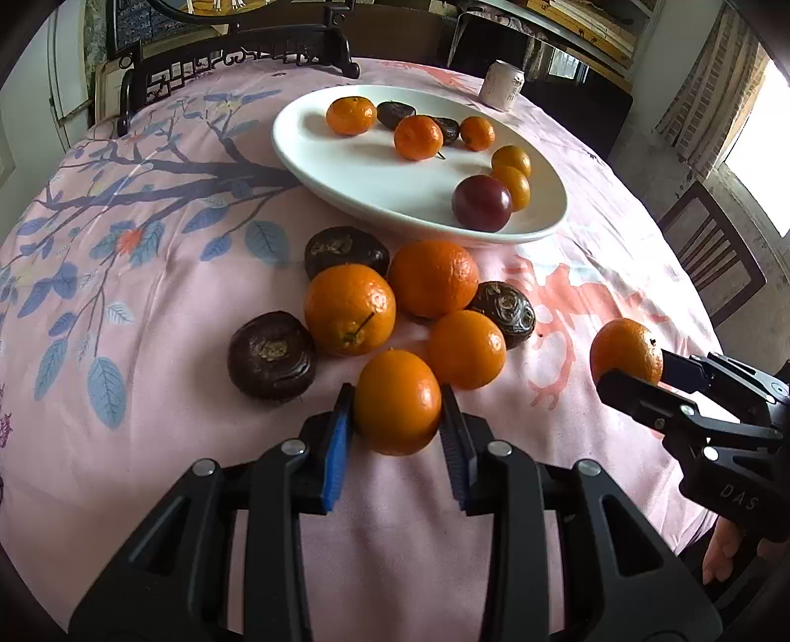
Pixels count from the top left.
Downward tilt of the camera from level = 58 deg
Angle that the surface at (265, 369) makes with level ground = 3 deg
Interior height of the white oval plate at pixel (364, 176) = 3 centimetres
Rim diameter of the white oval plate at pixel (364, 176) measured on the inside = 24 centimetres
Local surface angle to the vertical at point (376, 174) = 89 deg
